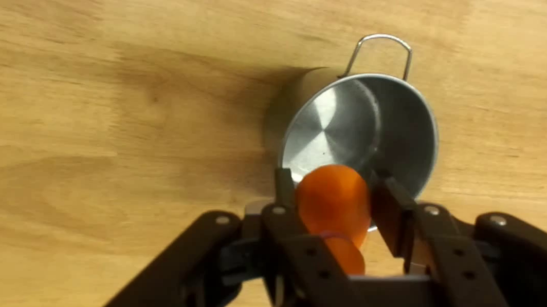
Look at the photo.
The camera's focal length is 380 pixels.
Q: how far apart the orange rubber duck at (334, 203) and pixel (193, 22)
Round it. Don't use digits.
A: fifteen centimetres
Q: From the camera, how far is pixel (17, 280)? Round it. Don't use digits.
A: twenty-six centimetres
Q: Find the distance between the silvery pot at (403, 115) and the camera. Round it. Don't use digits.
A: twenty-four centimetres
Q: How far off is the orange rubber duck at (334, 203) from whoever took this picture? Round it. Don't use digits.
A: sixteen centimetres
